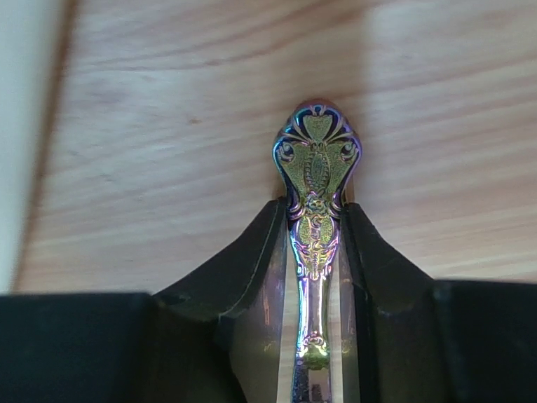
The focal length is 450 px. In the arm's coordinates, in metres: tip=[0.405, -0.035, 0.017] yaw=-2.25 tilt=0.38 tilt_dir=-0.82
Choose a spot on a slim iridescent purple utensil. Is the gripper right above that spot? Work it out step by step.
Slim iridescent purple utensil: at (317, 161)
Spot straight below the gripper: (307, 207)
Offset right in the picture ≈ 0.003 m
Offset up in the picture ≈ 0.019 m
Picture right, in the arm's axes = (cos(yaw), sin(yaw)) = (cos(-2.25), sin(-2.25)) = (-0.628, -0.778)
Picture up, in the arm's axes = (-sin(yaw), cos(yaw)) = (0.778, -0.628)
Move = offset right * picture right + offset up * picture up = 0.003 * (-0.628, -0.778) + 0.019 * (0.778, -0.628) = (0.013, -0.014) m
Target = tip + move = (0.405, -0.035) + (0.013, -0.014) = (0.418, -0.049) m
Distance to move = sqrt(0.013^2 + (-0.014)^2) = 0.019 m
Lined up (within 0.02 m)? 0.019 < 0.02, so yes
